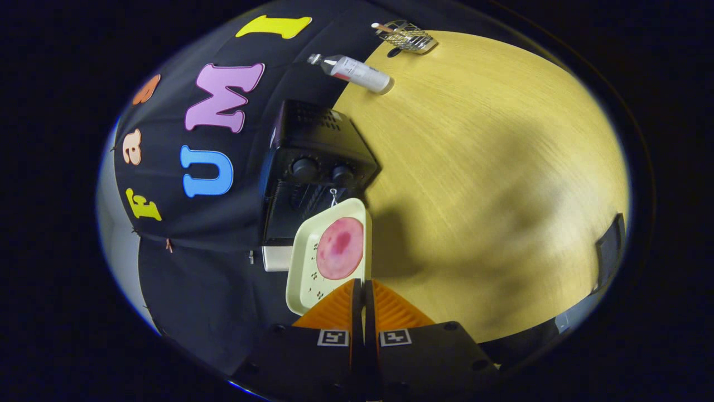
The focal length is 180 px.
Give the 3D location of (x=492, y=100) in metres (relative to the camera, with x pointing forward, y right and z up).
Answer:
(0.150, 0.174, 0.165)

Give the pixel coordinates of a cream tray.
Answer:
[303, 268]

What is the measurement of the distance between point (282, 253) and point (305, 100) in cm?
70.4

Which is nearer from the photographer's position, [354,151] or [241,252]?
[354,151]

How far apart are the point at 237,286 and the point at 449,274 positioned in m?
1.117

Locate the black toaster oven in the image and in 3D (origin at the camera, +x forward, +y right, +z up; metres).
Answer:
(313, 161), at (0.246, -0.070, 0.076)

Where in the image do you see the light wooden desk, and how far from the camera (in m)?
(490, 195), 0.178 m

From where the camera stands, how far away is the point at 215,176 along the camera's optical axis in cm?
66.7

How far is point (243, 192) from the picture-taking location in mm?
806

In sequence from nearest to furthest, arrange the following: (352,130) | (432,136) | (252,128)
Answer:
(432,136) → (352,130) → (252,128)

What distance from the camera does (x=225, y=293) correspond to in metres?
0.725

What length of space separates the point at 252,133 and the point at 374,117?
1.818 feet

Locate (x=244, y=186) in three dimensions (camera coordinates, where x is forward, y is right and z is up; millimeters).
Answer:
(783, -595, 129)

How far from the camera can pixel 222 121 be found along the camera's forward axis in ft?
1.622

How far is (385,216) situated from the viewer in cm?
33.2

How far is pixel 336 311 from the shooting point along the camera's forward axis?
0.096 m

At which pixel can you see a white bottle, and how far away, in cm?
[357,73], 26.0 cm

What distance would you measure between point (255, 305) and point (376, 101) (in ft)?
3.961

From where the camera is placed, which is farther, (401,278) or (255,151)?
(255,151)

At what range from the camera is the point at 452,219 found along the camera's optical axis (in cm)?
22.3

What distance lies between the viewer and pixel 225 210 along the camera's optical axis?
2.736 feet

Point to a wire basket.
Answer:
[405, 36]
